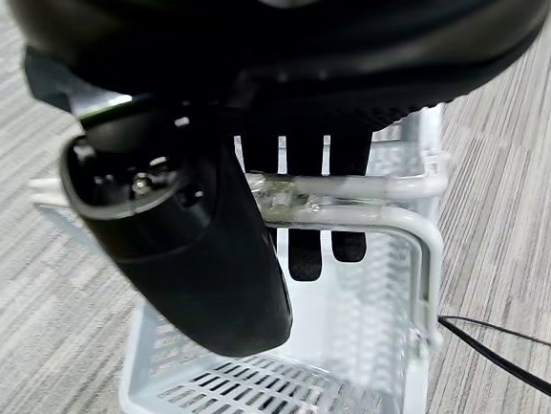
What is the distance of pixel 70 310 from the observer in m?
0.629

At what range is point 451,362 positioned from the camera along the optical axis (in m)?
0.551

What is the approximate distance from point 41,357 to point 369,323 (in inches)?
25.57

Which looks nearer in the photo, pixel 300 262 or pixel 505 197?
pixel 300 262

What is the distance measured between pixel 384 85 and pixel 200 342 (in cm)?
7.5

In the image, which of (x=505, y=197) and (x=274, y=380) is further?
(x=505, y=197)

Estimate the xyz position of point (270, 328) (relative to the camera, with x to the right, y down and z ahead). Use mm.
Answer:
(-1, 34, 79)

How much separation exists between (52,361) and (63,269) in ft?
0.659

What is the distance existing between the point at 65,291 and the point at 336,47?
80.1 centimetres

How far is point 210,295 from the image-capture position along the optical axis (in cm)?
6.3

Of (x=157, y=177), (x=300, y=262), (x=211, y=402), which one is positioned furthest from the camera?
(x=211, y=402)

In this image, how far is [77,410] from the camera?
1.739 ft

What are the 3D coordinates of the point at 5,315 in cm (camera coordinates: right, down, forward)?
(-58.6, 23.7, 62.8)

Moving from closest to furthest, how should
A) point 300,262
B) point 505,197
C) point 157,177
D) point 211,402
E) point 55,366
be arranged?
point 157,177 → point 300,262 → point 211,402 → point 55,366 → point 505,197

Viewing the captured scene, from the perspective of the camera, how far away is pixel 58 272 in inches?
26.57

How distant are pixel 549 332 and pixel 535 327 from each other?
0.092ft

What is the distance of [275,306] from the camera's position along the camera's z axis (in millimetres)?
76

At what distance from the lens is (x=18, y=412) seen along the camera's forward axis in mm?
529

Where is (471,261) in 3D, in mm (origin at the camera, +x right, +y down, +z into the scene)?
(463, 129, 665)

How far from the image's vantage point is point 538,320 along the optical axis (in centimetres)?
58.7

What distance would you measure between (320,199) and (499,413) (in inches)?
26.75

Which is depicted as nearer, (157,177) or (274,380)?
(157,177)

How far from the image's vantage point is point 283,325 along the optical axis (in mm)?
83
